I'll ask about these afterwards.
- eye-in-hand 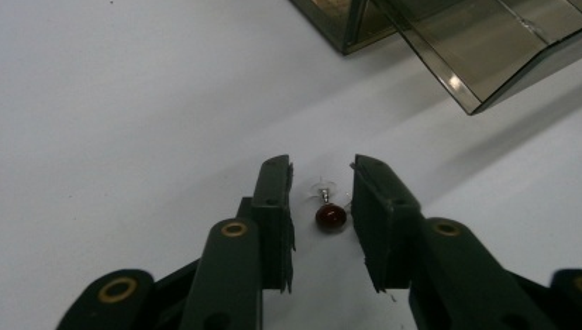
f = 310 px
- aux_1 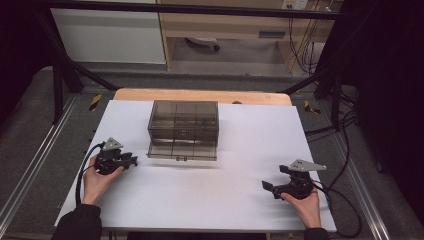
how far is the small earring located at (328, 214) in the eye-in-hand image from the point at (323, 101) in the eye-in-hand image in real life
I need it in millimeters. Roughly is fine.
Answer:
60
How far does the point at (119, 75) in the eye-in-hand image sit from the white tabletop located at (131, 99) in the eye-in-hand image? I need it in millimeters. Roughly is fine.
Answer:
18
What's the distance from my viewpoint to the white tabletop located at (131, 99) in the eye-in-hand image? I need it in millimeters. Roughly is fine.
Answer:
143
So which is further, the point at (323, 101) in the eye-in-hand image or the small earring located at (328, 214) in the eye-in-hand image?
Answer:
point at (323, 101) in the eye-in-hand image
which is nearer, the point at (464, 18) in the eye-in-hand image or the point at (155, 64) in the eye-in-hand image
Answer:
point at (464, 18) in the eye-in-hand image
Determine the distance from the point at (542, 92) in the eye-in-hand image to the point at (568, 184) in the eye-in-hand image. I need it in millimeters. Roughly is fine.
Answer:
50
